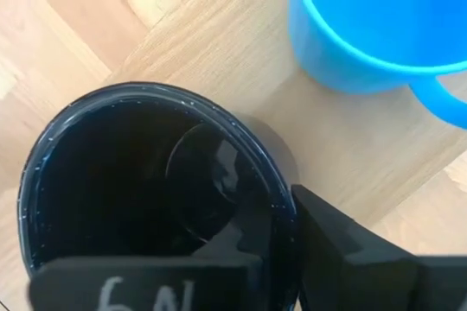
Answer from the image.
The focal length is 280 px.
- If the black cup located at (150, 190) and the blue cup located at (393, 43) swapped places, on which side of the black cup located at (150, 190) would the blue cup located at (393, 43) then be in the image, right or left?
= left
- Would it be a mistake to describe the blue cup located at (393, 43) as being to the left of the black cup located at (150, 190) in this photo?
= yes
